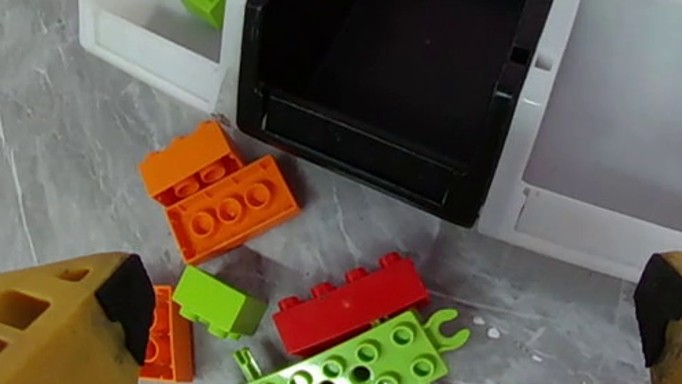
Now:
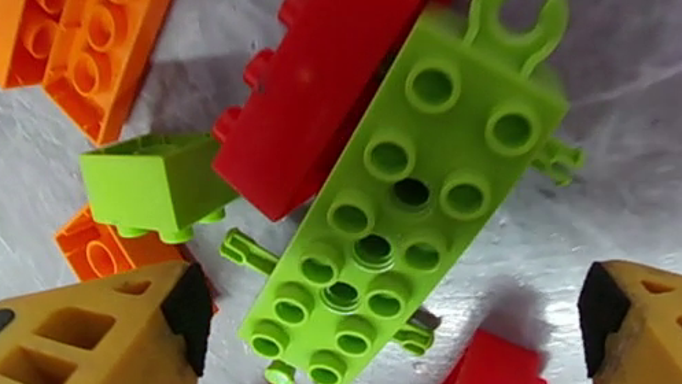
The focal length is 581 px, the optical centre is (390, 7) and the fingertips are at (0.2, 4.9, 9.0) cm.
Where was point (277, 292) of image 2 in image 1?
out of view
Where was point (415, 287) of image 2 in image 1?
out of view
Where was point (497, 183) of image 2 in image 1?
out of view
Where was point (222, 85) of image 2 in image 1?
[276, 279]
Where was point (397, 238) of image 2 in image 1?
out of view
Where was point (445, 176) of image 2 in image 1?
[383, 373]
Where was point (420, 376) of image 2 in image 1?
out of view
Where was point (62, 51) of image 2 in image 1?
[190, 201]
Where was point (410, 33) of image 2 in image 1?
[402, 313]
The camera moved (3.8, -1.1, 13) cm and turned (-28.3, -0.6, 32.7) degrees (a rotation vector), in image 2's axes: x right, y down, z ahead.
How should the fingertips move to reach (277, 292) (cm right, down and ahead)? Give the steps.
Same point in image 1: out of view, so can't triangulate
Estimated depth: about 11.5 cm
Right of the camera: about -2.5 cm
Down from the camera: about 6.3 cm
From the fingertips = (right, down, depth) - fingertips = (-2.5, 6.3, 11.5) - (0.2, 4.9, 9.0) = (-2.7, 1.4, 2.5) cm
Would closing now pinch that exact spot? no
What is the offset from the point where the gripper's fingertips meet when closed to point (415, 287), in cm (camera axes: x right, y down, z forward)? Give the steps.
Same point in image 1: out of view, so can't triangulate
Estimated depth: about 11.0 cm
Right of the camera: about 0.5 cm
Down from the camera: about 5.8 cm
From the fingertips = (right, down, depth) - fingertips = (0.5, 5.8, 11.0) - (0.2, 4.9, 9.0) = (0.3, 0.9, 2.0) cm
Would closing now pinch that exact spot? maybe
